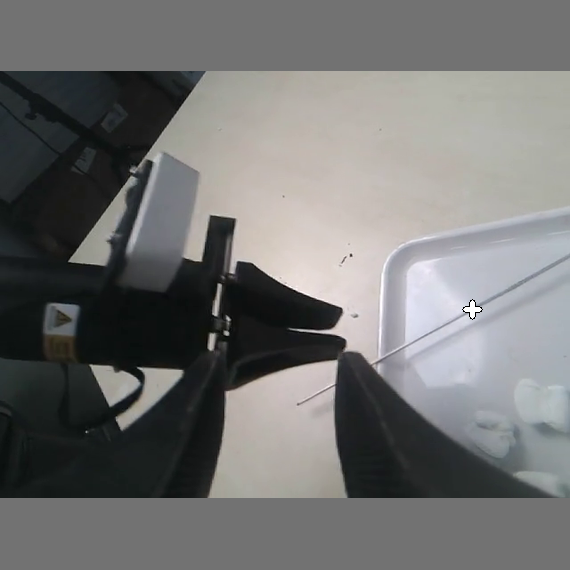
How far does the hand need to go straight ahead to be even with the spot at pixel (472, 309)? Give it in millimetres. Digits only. 195
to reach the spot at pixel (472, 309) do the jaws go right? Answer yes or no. Yes
